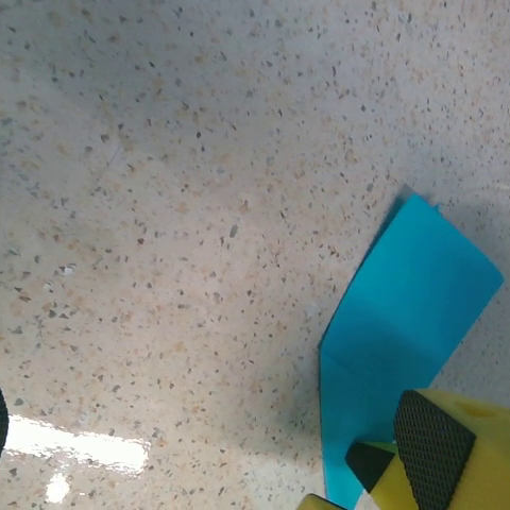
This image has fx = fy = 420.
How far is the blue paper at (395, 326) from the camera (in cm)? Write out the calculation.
True size ≈ 15.0 cm
Opposite edges: (322, 438), (458, 232)
Size in pixels = √((458 - 322)² + (438 - 232)²) = 247 px
Distance from the camera = focal length · true size / size in pixels = 420 · 15.0 / 247 = 25.5 cm
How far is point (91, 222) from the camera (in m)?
0.142
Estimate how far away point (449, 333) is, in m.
0.272
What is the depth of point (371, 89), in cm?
19.7
